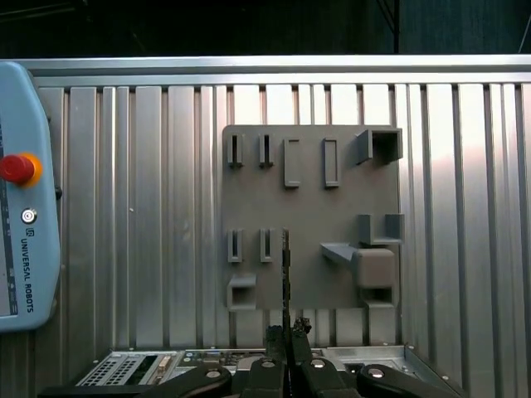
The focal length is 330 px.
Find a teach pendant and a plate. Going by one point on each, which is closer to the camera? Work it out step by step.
Teach pendant: at (25, 208), depth ≈ 34.7 cm
Plate: at (307, 208), depth ≈ 38.5 cm
Comparison: 34.7 < 38.5
Closer to the camera: teach pendant
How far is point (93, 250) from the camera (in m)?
0.387
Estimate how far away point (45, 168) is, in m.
0.350
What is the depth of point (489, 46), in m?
1.248
